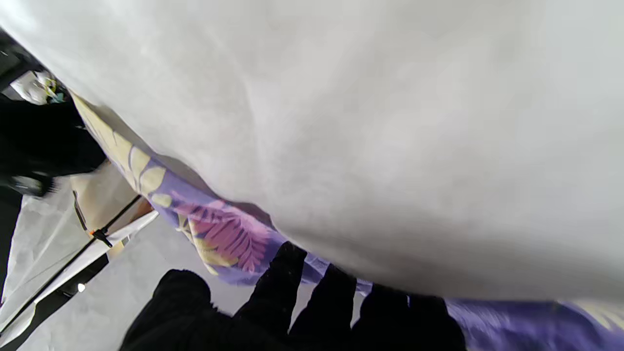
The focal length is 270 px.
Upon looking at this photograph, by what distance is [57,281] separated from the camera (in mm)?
1140

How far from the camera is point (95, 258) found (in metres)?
1.217

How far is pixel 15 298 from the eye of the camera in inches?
43.58

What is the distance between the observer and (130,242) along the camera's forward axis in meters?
0.751

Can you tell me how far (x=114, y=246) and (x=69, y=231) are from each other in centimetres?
26.9

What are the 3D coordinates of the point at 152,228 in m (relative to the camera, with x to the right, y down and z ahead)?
(-0.443, 0.122, 0.766)

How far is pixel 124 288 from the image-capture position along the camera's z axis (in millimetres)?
688

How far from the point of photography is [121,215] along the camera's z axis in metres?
1.260

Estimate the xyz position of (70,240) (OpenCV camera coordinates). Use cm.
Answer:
(-111.1, 25.4, 123.9)

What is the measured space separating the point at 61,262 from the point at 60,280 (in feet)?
0.260

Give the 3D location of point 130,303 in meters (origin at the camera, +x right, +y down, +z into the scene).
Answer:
(-0.444, 0.297, 0.667)

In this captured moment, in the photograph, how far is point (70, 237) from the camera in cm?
125.5

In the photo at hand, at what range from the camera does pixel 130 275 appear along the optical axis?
2.305 ft

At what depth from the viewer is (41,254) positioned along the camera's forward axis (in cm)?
124.1
